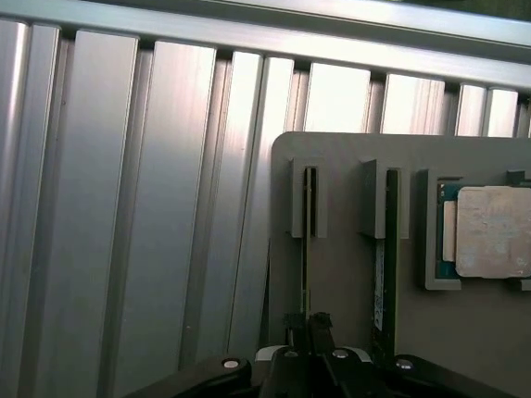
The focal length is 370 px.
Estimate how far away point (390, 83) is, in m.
0.192
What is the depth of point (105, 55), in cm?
18.6
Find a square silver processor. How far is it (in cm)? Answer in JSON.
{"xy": [492, 239], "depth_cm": 17.3}
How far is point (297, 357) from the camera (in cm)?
10.3
